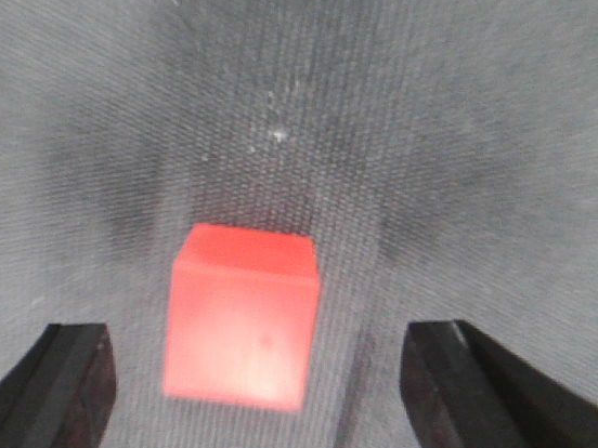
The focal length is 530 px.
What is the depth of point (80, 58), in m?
0.15
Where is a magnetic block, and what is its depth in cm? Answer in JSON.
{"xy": [245, 289], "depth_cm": 12.2}
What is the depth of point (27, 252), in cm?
17.1
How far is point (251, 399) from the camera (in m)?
0.13
